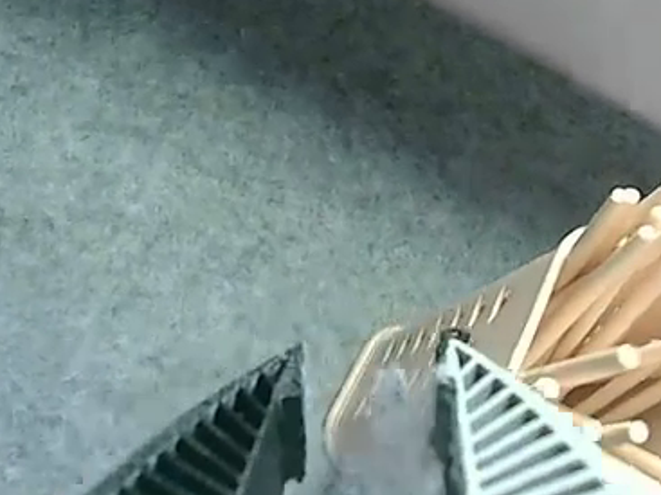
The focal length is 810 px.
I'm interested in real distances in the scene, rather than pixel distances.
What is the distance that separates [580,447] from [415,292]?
11.13 inches

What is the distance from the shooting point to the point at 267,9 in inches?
16.03

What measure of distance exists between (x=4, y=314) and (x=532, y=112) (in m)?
0.281

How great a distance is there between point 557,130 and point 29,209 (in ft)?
0.886

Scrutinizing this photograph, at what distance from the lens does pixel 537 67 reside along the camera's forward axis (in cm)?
44.8

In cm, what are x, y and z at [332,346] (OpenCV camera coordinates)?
(0.1, 4.4, 36.3)

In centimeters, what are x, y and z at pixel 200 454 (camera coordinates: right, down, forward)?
(-1.7, 2.6, 10.4)

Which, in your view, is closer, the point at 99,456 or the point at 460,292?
the point at 99,456

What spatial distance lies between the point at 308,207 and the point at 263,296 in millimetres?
49

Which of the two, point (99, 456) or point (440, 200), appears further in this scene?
point (440, 200)

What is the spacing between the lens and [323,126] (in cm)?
39.6

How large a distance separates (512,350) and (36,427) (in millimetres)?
197

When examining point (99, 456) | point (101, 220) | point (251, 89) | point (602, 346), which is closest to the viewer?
point (602, 346)

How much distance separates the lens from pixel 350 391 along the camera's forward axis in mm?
353

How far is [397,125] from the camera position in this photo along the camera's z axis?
16.08 inches

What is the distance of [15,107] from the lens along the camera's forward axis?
13.90 inches

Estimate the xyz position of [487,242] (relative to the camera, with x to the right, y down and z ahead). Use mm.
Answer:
(78, -3, 403)

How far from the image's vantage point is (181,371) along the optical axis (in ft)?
1.111

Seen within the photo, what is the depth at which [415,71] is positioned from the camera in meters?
0.422

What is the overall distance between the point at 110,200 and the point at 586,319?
211mm

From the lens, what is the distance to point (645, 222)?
205 mm

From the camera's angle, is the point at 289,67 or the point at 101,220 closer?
the point at 101,220

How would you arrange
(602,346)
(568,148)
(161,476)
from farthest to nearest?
(568,148) > (602,346) > (161,476)
